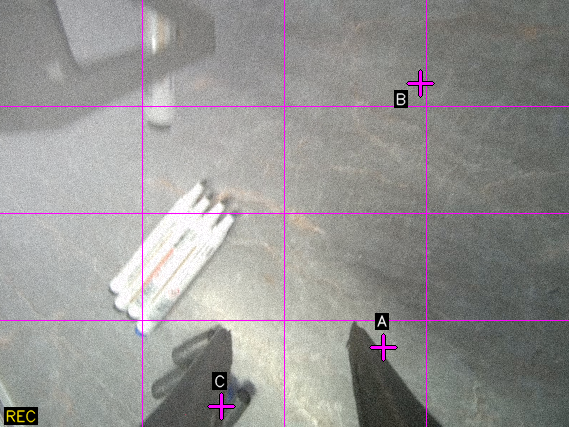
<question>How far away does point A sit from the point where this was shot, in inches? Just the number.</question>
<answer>6.5</answer>
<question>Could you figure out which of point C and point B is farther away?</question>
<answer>point B</answer>
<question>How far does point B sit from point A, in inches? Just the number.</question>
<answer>7.2</answer>
